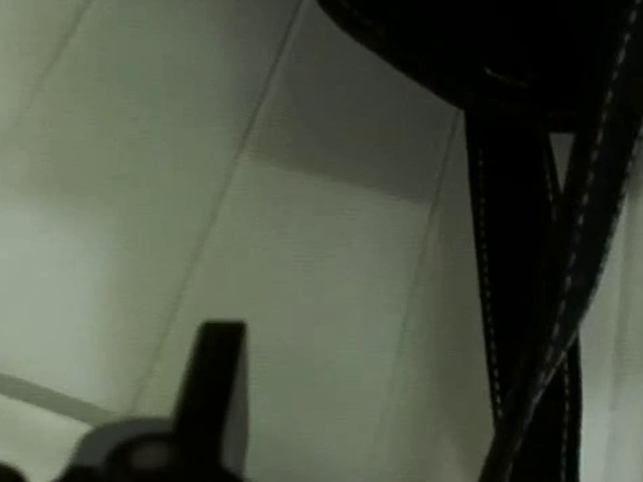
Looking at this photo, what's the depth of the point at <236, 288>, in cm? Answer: 36.8
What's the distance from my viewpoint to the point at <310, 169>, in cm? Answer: 40.3
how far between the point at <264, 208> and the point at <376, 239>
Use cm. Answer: 4.6
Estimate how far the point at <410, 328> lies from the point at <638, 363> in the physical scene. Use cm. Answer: 9.6
